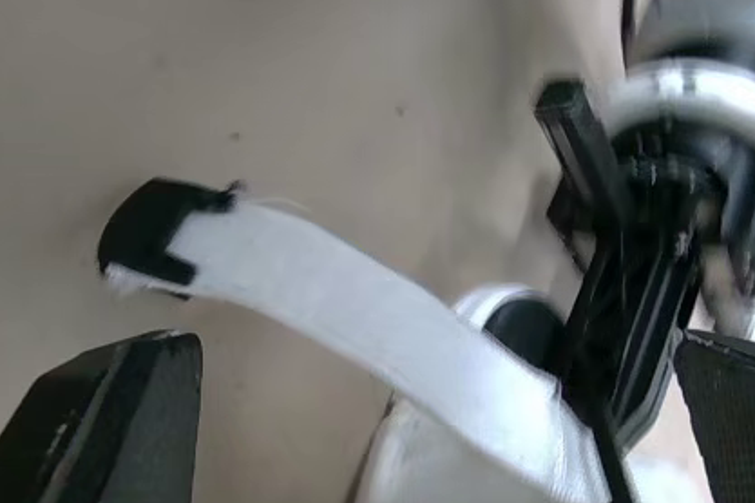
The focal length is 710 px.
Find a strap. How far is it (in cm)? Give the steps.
Position in the image: (370, 324)
Endpoints: (121, 205), (600, 464)
Apparent span = √((600 − 121)² + (464 − 205)²) = 545 px
True span ≈ 9.3 cm
Distance from the camera = focal length × true span ÷ apparent span = 710 × 9.3 ÷ 545 = 12.1 cm
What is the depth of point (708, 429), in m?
0.096
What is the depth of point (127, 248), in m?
0.112
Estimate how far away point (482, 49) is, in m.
0.244
